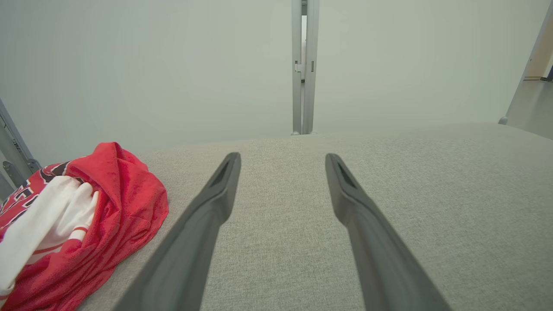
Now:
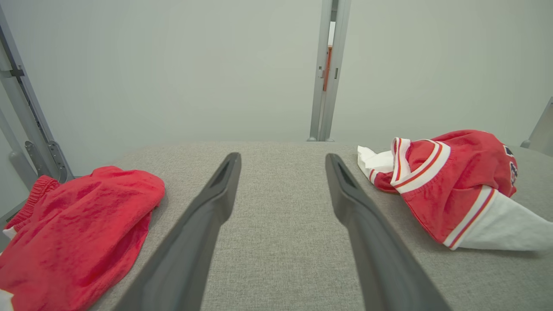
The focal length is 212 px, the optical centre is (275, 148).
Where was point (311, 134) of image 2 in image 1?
[294, 128]
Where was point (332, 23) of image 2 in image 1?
[303, 17]
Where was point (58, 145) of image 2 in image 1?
[38, 162]
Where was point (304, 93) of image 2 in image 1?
[283, 88]
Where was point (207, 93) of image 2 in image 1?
[185, 96]
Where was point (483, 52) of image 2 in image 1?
[453, 34]
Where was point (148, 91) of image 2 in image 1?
[125, 99]
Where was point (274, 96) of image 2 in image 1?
[254, 94]
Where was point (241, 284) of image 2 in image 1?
[218, 279]
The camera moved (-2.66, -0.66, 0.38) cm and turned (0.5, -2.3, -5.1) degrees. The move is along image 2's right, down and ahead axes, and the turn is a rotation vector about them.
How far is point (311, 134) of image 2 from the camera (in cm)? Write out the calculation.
Match in image 1: (294, 128)
Lens distortion: small
With the camera's turn undone = (294, 128) rotated by (-0.5, 2.3, 5.1) degrees = (304, 132)
Disparity in x = 304 - 311 = -7 px, too small to triangulate
Estimated depth: about 83.4 cm
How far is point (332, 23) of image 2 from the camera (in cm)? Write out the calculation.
Match in image 1: (303, 17)
Lens distortion: small
With the camera's turn undone = (303, 17) rotated by (-0.5, 2.3, 5.1) degrees = (323, 22)
Disparity in x = 323 - 332 = -9 px, too small to triangulate
Estimated depth: about 66.6 cm
